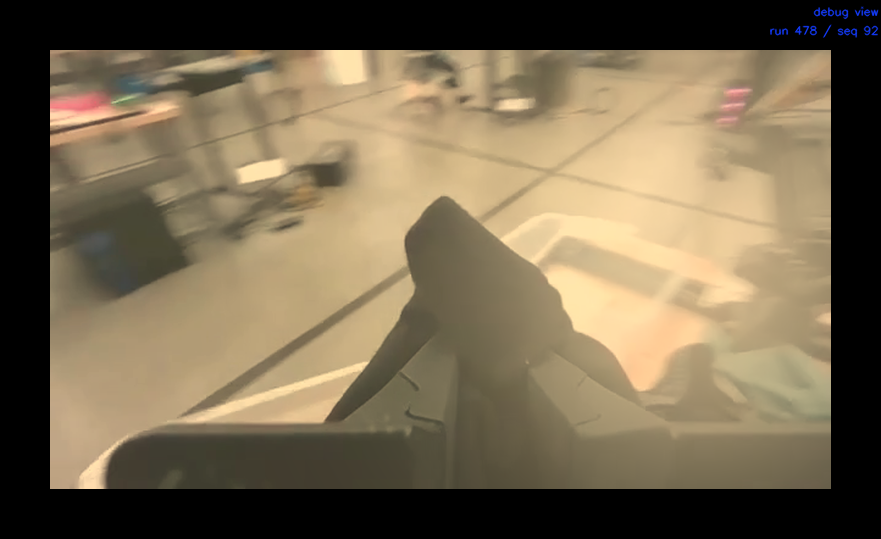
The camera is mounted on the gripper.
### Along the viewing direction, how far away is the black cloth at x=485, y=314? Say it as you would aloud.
Four inches.

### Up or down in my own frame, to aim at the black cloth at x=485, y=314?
Up.

